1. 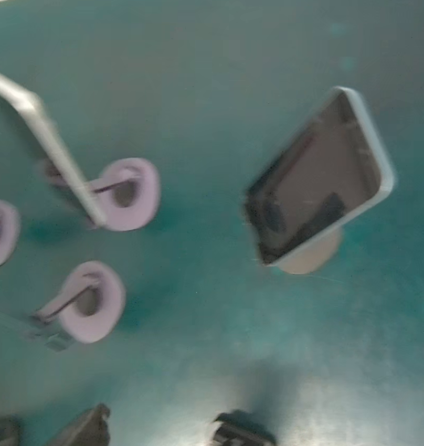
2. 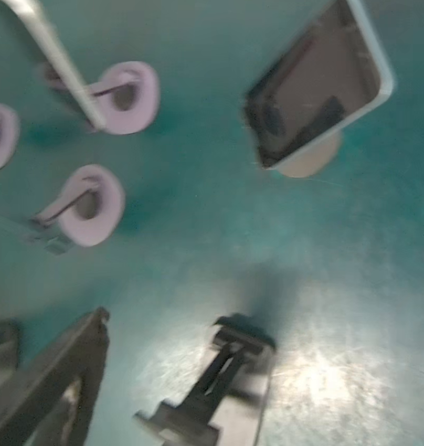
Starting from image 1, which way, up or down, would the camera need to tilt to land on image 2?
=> down
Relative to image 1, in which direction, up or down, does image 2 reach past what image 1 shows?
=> down
